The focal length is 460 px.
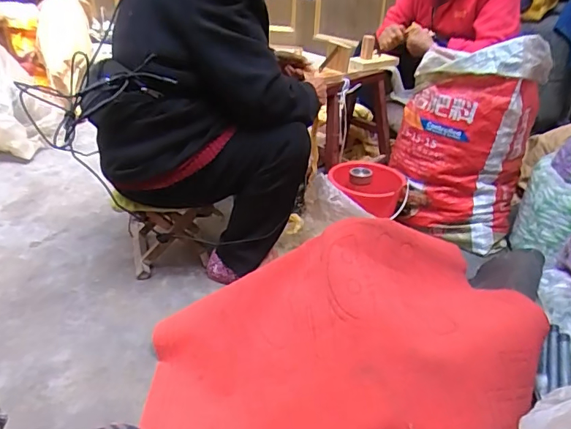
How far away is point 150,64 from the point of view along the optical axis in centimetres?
88.1

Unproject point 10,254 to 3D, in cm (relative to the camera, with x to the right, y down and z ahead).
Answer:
(-72.8, 10.5, 123.0)

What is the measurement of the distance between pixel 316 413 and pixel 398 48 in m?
1.31

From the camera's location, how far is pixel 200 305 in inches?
39.75

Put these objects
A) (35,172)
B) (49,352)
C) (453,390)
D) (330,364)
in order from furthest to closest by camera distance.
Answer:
(35,172) > (49,352) > (330,364) > (453,390)

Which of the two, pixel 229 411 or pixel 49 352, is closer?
pixel 229 411

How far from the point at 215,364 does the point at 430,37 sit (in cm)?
131.2

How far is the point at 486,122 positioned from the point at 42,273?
1213 millimetres

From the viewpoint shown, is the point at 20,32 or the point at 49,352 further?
the point at 20,32

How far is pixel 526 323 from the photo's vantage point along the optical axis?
81.6cm

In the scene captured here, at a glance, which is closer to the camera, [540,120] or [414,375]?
[414,375]

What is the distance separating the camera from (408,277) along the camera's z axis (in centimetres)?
96.7

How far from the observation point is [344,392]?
0.75m

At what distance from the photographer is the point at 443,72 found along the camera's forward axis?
1.29 m

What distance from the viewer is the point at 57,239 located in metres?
1.30

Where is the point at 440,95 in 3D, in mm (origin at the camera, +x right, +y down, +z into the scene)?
(424, -325, 1271)

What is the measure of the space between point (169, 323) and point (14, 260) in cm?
51.4

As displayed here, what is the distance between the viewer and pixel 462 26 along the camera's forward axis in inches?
65.27

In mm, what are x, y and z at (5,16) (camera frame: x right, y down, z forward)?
(-1223, -863, 2028)

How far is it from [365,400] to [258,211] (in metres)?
0.50

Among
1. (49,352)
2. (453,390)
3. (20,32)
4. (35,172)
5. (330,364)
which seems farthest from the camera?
(20,32)

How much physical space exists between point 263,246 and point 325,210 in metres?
0.26

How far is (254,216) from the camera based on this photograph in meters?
1.10
